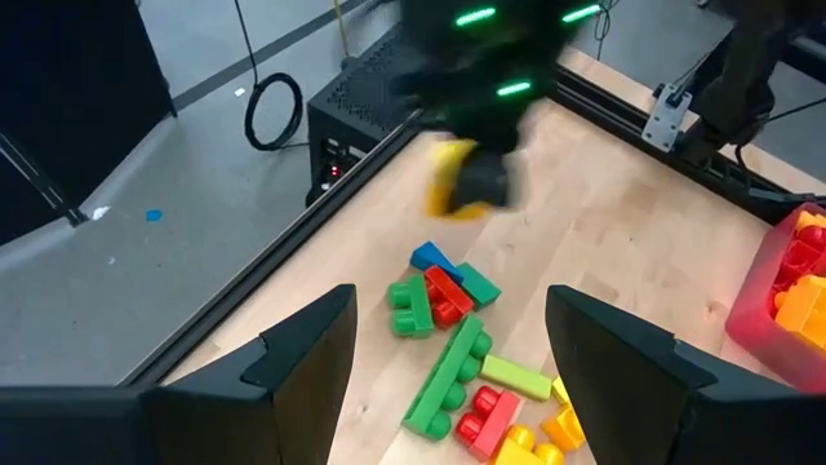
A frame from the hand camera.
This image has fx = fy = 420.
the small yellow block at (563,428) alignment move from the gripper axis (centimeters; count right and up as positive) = [+13.3, -25.9]
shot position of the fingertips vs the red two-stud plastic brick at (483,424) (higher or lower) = higher
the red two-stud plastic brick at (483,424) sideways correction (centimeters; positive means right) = +5.3
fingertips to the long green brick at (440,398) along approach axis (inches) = 8.9
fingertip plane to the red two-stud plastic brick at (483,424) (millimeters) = 215
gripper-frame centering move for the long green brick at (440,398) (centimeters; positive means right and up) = [+1.2, -22.6]
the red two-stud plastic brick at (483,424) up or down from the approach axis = down
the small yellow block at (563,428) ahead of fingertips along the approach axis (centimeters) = 22.3
